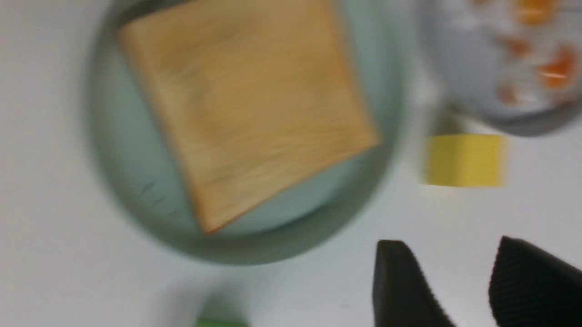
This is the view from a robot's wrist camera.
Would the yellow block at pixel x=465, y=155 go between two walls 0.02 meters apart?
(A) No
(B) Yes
(A)
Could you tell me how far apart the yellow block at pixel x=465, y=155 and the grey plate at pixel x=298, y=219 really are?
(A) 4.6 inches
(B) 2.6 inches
(A)
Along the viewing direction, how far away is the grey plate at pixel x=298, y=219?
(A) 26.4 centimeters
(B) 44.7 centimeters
(A)
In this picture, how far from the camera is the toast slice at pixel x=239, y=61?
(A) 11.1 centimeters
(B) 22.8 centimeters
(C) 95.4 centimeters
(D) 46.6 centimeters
(B)
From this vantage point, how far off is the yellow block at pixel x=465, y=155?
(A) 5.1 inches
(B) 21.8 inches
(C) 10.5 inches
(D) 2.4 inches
(C)
